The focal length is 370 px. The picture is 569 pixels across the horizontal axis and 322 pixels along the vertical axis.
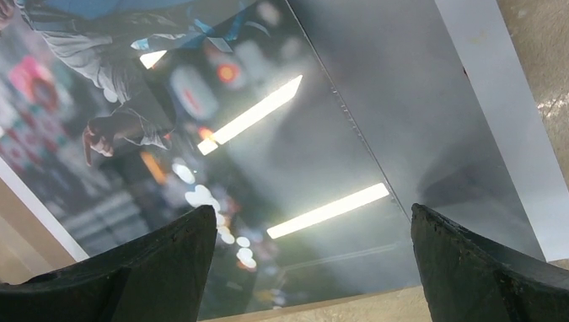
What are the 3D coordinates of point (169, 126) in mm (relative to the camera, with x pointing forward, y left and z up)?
(182, 55, 17)

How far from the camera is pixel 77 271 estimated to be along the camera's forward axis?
0.084 m

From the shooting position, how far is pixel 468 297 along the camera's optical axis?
0.091 m

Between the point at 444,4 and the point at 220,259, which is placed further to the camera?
the point at 220,259

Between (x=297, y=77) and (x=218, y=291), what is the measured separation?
0.153 meters

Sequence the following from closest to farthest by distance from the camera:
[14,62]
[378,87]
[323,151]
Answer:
[378,87], [323,151], [14,62]

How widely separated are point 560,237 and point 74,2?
0.744ft

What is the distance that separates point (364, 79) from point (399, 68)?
1.4cm

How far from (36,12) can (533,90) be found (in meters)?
0.213

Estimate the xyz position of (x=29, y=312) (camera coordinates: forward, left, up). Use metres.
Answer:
(0.057, 0.037, -0.022)

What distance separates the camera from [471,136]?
13.0 centimetres

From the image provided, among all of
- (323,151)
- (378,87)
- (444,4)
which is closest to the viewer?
(444,4)

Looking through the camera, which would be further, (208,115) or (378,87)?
(208,115)

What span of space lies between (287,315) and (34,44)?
202 mm

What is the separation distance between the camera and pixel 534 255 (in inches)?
5.65

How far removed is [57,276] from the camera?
81mm

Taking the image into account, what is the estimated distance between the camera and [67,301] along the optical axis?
64mm

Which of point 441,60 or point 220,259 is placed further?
point 220,259

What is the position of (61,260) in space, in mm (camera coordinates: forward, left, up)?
(288, 166, -74)

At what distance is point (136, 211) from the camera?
0.738ft

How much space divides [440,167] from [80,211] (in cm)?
22.1

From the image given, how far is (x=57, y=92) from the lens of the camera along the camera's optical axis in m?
0.199

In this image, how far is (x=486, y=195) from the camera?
13.9cm
